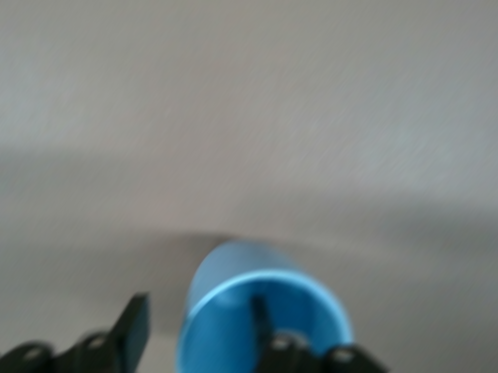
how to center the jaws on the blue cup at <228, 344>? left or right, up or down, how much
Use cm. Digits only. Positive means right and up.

(1.6, -2.9)

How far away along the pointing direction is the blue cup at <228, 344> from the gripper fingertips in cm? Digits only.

3.8

